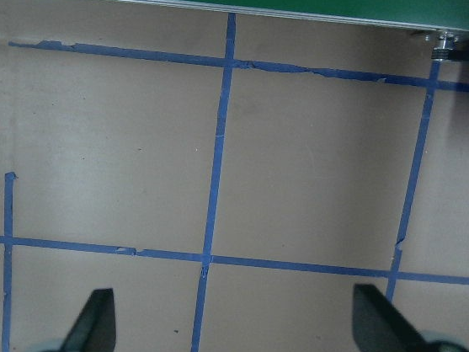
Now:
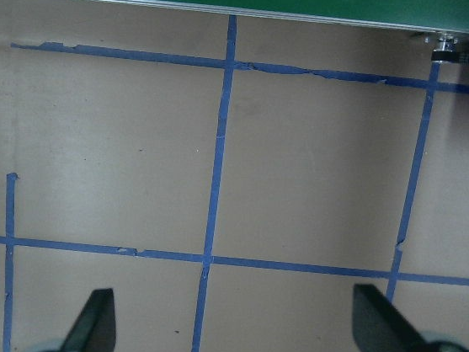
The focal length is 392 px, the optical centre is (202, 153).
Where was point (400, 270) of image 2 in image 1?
[400, 269]
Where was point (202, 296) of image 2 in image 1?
[201, 295]
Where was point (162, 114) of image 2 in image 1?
[160, 112]
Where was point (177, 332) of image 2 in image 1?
[176, 331]
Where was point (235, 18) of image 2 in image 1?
[234, 16]
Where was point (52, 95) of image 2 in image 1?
[50, 94]
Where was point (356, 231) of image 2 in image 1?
[356, 230]
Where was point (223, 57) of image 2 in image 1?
[222, 56]
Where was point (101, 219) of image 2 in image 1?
[100, 218]
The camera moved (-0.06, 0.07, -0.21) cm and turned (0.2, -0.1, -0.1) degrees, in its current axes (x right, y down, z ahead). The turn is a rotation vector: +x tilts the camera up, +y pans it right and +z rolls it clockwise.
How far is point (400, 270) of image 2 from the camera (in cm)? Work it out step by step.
In image 1: (400, 269)
Lens distortion: small
With the camera's turn undone = (400, 269) rotated by (-0.2, 0.1, 0.1) degrees = (401, 271)
Disparity in x = 401 - 400 = 1 px, too small to triangulate
Depth by eye ≈ 49.6 cm
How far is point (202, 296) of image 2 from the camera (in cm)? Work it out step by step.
In image 1: (201, 295)
Lens distortion: small
With the camera's turn undone = (201, 295) rotated by (-0.2, 0.1, 0.1) degrees = (201, 297)
Disparity in x = 201 - 202 = -1 px, too small to triangulate
Depth by eye ≈ 50.0 cm
